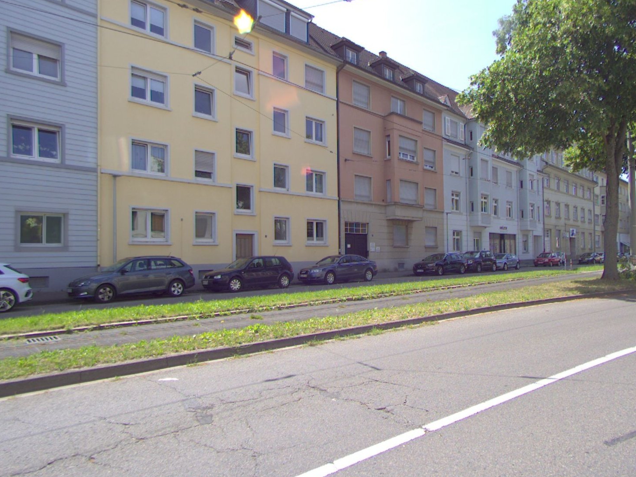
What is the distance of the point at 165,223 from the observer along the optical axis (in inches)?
799

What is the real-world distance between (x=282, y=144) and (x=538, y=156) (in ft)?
134

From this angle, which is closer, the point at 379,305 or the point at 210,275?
the point at 379,305

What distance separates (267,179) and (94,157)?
887 centimetres

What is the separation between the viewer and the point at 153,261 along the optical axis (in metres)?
15.5

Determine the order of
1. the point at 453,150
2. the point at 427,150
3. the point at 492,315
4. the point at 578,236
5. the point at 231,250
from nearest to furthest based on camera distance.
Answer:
the point at 492,315
the point at 231,250
the point at 427,150
the point at 453,150
the point at 578,236

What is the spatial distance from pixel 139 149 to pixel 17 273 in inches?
348

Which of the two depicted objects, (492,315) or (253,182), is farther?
(253,182)

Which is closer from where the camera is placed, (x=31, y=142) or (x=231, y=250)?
(x=31, y=142)

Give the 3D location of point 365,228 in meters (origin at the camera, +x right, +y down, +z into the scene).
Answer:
(3.33, -0.68, 30.12)

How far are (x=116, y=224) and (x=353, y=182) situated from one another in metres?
15.7

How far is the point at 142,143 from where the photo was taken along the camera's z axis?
19.9 m

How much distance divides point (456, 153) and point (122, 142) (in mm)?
29447

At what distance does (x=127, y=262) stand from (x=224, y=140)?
960cm

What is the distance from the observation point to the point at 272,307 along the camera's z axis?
389 inches

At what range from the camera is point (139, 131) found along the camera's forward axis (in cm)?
1984

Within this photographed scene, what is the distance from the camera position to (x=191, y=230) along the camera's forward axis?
21.1 m

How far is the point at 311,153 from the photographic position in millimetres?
26642

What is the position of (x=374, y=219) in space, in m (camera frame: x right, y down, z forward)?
(4.01, -1.32, 30.63)

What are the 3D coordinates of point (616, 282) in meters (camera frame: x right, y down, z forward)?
(10.47, 1.47, 14.79)

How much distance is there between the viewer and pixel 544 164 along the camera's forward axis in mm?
54165

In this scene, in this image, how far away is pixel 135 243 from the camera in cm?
1931

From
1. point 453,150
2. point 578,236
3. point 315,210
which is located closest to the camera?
point 315,210
